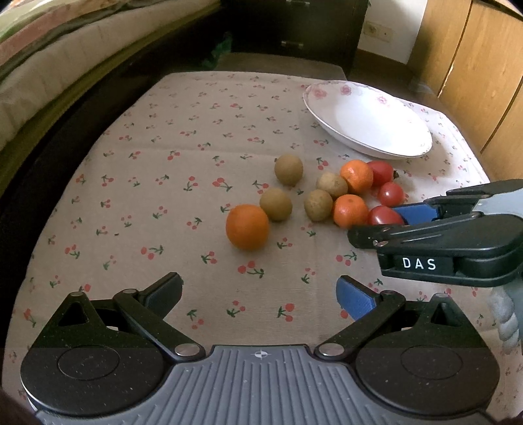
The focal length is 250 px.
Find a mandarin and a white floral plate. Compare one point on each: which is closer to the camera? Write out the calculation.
Mandarin: at (247, 222), depth: about 17.7 cm
White floral plate: at (360, 115), depth: about 32.1 cm
Compare the depths: 17.7 < 32.1
Closer: mandarin
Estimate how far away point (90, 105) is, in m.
0.237
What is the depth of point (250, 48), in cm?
86.7
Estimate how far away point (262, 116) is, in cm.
30.8
